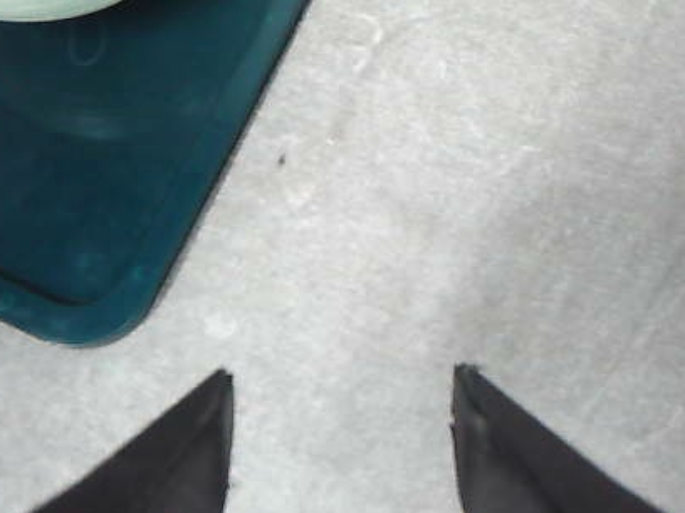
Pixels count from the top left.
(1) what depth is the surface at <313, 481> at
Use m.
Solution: 0.24
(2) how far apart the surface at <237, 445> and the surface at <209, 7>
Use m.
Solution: 0.15
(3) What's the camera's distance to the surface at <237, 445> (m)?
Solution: 0.24
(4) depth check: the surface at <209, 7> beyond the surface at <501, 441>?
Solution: yes
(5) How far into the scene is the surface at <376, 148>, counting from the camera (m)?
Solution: 0.26
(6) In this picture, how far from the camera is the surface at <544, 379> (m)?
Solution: 0.24
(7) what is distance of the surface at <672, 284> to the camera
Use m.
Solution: 0.25
